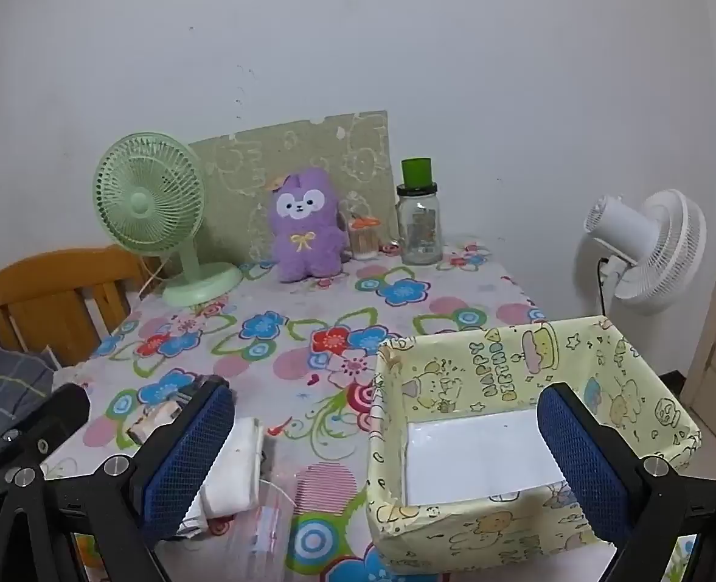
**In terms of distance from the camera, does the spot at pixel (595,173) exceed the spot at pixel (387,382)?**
Yes.

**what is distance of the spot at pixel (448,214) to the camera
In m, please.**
Close to 0.769 metres.

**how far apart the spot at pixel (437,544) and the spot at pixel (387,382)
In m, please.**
roughly 0.119 metres

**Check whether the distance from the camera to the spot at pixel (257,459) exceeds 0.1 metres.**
Yes.

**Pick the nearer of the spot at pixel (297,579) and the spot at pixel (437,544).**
The spot at pixel (437,544), by the look of it.

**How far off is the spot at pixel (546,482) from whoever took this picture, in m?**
0.233 metres from the camera.

